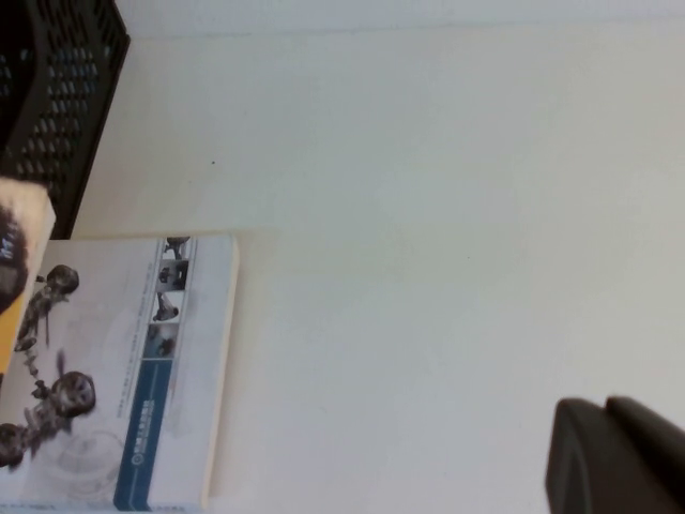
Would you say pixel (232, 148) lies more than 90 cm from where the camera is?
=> Nope
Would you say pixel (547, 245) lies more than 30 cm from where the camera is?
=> Yep
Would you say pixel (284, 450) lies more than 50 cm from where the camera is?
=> Nope
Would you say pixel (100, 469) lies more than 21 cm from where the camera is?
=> Yep
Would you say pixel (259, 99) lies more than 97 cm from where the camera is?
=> Nope
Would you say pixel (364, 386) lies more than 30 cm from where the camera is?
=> Yep
